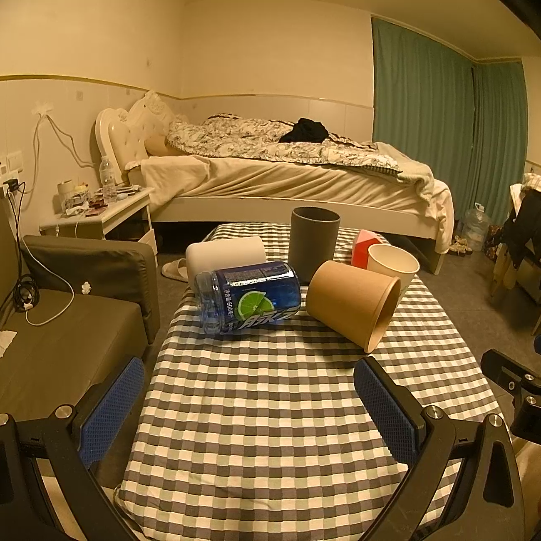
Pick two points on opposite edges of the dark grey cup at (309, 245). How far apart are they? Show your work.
Real size ≈ 6.6 cm
Opposite edges: (289, 244), (335, 248)
Apparent size = √((335 - 289)² + (248 - 244)²) = 46 px
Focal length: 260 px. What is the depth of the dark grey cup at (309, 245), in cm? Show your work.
Distance from the camera = focal length · real size / apparent size = 260 · 6.6 / 46 = 37.3 cm
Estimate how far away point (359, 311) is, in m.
0.23
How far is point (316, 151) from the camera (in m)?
1.20
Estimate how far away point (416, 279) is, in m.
0.39
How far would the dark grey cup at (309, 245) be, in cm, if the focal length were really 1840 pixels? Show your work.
Distance from the camera = focal length · real size / apparent size = 1840 · 6.6 / 46 = 264.0 cm
